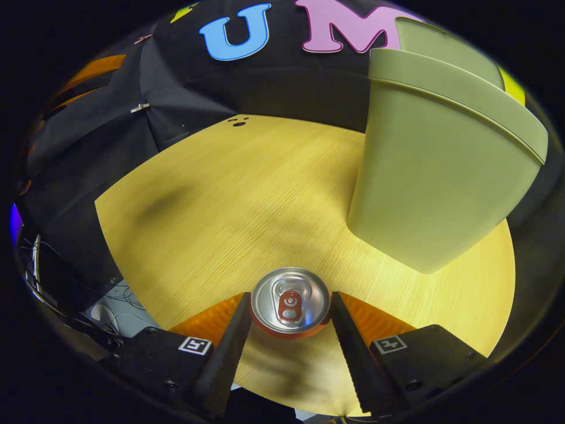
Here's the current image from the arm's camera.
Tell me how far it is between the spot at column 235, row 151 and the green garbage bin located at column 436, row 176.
Approximately 48.0 centimeters.

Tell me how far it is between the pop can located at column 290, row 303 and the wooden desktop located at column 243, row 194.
Approximately 28.2 centimeters.

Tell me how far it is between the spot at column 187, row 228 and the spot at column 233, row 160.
Approximately 24.0 centimeters.

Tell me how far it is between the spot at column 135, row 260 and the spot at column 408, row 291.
Approximately 44.6 centimeters.

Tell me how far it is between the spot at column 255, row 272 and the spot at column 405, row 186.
Approximately 21.5 centimeters.

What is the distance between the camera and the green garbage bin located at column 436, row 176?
Roughly 12.6 centimeters.

